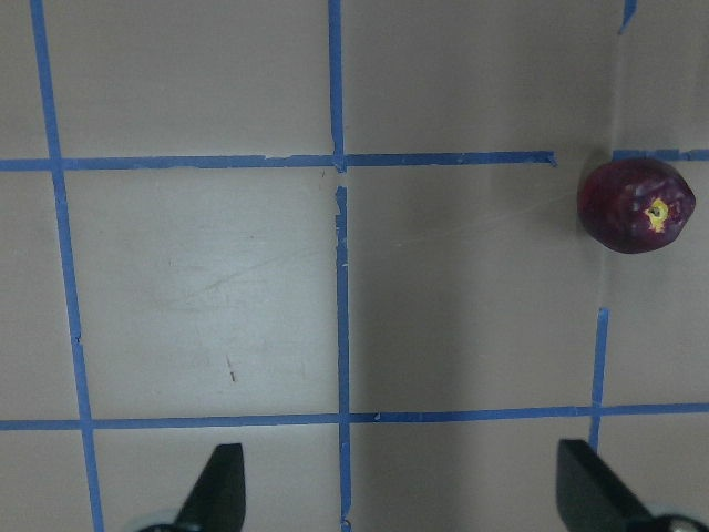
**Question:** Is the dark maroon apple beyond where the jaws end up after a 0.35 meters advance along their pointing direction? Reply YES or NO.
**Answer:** NO

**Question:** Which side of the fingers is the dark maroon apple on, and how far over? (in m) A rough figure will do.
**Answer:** right by 0.20

